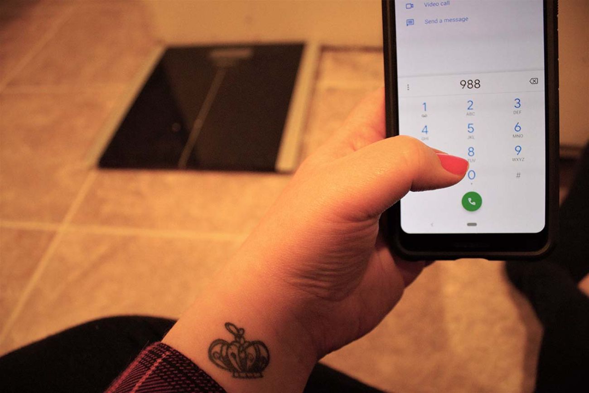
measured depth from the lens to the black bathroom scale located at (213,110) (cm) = 87
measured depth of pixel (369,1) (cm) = 87
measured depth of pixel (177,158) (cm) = 82
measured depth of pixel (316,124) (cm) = 84
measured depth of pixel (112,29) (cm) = 106
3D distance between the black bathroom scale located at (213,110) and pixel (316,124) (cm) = 15
